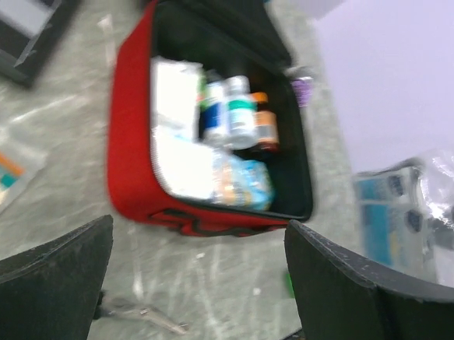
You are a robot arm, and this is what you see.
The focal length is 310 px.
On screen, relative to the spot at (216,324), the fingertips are higher.
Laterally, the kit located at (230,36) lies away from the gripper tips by 2.8 cm to the right.
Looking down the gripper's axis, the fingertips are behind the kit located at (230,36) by 30.2 cm.
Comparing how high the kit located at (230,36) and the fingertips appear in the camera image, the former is higher.
